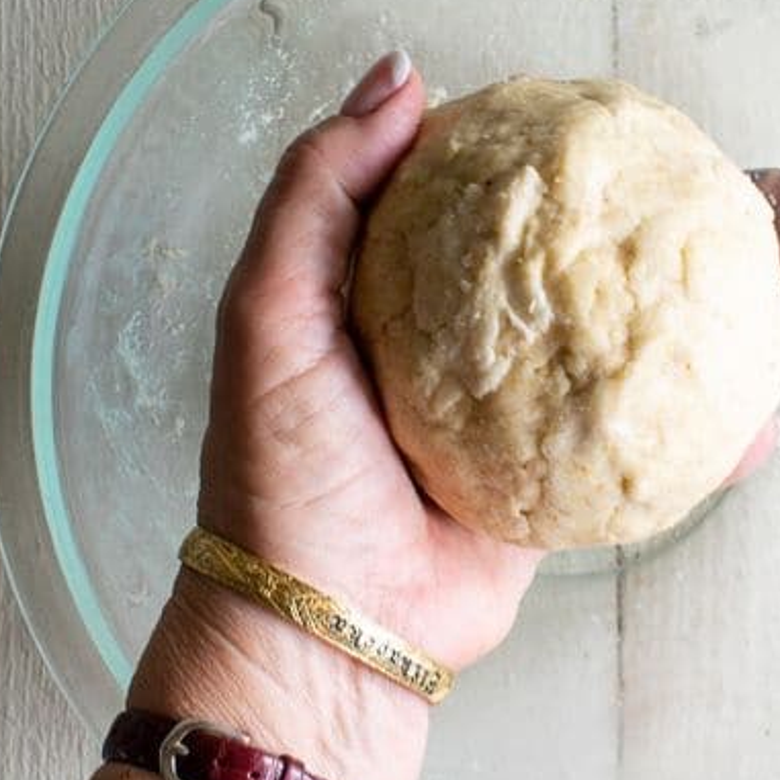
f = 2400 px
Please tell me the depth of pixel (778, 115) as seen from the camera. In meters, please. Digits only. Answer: 0.592
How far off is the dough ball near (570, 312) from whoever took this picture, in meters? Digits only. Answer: 0.503
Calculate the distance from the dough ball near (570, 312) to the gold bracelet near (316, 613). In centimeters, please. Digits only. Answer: 9.0
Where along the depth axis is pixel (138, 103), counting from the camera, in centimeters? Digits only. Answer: 58.0
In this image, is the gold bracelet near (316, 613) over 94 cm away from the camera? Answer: no
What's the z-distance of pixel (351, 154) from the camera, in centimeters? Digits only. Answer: 53.7
